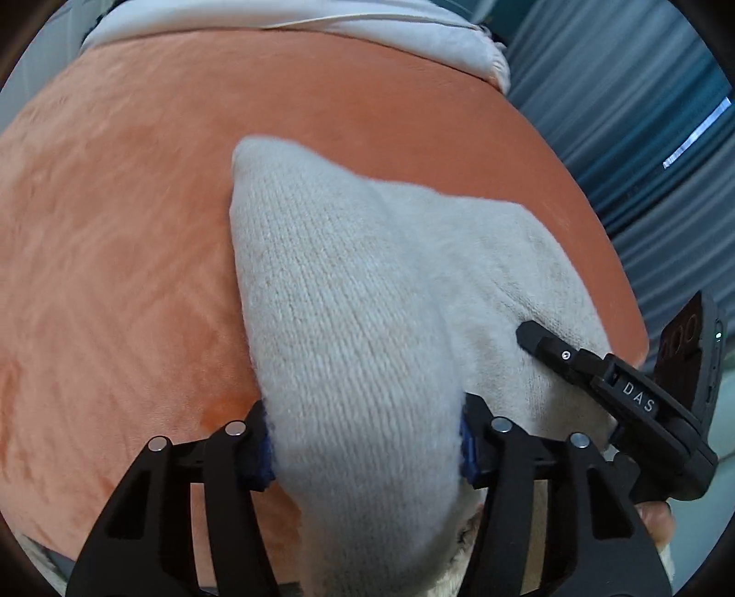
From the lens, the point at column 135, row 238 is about 170 mm away.
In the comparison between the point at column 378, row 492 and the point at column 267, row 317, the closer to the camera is the point at column 378, row 492.
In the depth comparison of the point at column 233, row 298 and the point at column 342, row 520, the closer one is the point at column 342, row 520.
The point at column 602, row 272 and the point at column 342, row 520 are 739 mm apart.
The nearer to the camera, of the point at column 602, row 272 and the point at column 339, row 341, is the point at column 339, row 341.
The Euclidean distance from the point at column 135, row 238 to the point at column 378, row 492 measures 242 mm.
